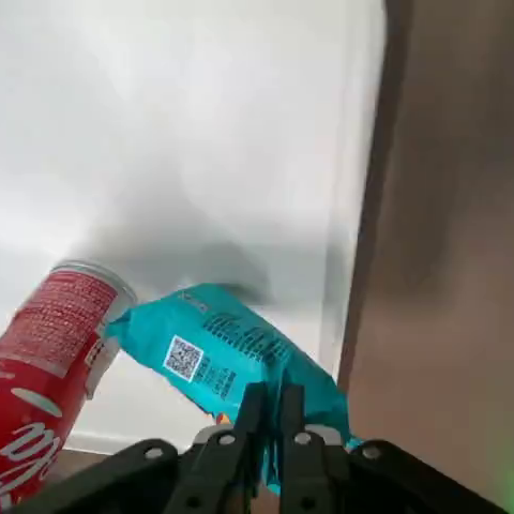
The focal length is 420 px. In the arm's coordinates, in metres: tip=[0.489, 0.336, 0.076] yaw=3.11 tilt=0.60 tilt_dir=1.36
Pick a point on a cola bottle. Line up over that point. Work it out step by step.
Cola bottle: at (29, 365)
Where the gripper would land: (300, 270)
Error right in the image ≈ -0.111 m
Error up in the image ≈ -0.008 m
Image right, in the arm's axes = (cos(yaw), sin(yaw)) = (cos(3.11), sin(3.11)) = (-1.000, 0.032)
Image up, in the arm's axes = (-sin(yaw), cos(yaw)) = (-0.032, -1.000)
Move = error right · image right + error up · image up = -0.111 · (-1.000, 0.032) + (-0.008) · (-0.032, -1.000) = (0.111, 0.004) m
New position = tip + move = (0.489, 0.336) + (0.111, 0.004) = (0.600, 0.340) m
Length of the move = √(0.111² + 0.004²) = 0.111 m
Already lined up (within 0.02 m)? 0.111 ≥ 0.02, so no
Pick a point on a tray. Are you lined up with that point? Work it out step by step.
Tray: at (170, 117)
Where the gripper would land: (300, 270)
Error right in the image ≈ -0.052 m
Error up in the image ≈ 0.078 m
Image right, in the arm's axes = (cos(yaw), sin(yaw)) = (cos(3.11), sin(3.11)) = (-1.000, 0.032)
Image up, in the arm's axes = (-sin(yaw), cos(yaw)) = (-0.032, -1.000)
Move = error right · image right + error up · image up = -0.052 · (-1.000, 0.032) + 0.078 · (-0.032, -1.000) = (0.050, -0.080) m
New position = tip + move = (0.489, 0.336) + (0.050, -0.080) = (0.539, 0.256) m
Length of the move = √(0.050² + (-0.080)²) = 0.094 m
Lined up (within 0.02 m)? 0.094 ≥ 0.02, so no
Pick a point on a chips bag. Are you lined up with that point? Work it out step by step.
Chips bag: at (228, 347)
Where the gripper would land: (300, 270)
Error right in the image ≈ -0.020 m
Error up in the image ≈ 0.013 m (as if seen from straight overhead; perspective puts the point's pixel below the landing spot)
Image right, in the arm's axes = (cos(yaw), sin(yaw)) = (cos(3.11), sin(3.11)) = (-1.000, 0.032)
Image up, in the arm's axes = (-sin(yaw), cos(yaw)) = (-0.032, -1.000)
Move = error right · image right + error up · image up = -0.020 · (-1.000, 0.032) + 0.013 · (-0.032, -1.000) = (0.020, -0.014) m
New position = tip + move = (0.489, 0.336) + (0.020, -0.014) = (0.509, 0.322) m
Length of the move = √(0.020² + (-0.014)²) = 0.024 m
Lined up (within 0.02 m)? 0.024 ≥ 0.02, so no
